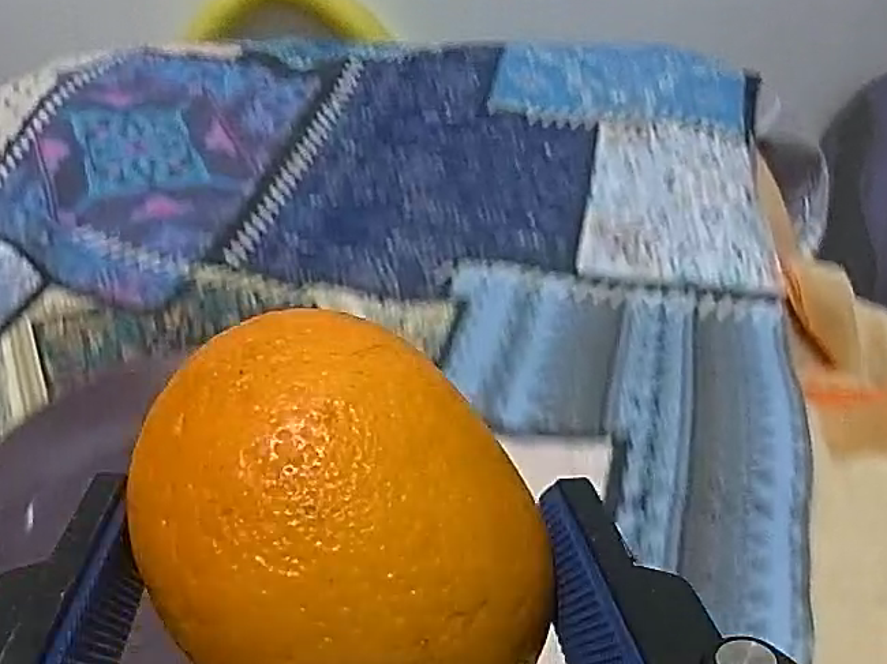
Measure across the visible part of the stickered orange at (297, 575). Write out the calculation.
Real size ≈ 4.7 cm
Opposite edges: (193, 661), (483, 423)
Size in the image = √((483 - 193)² + (661 - 423)²) = 375 px
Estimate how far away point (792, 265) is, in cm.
43.9
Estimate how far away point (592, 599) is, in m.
0.088
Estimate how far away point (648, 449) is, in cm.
33.4
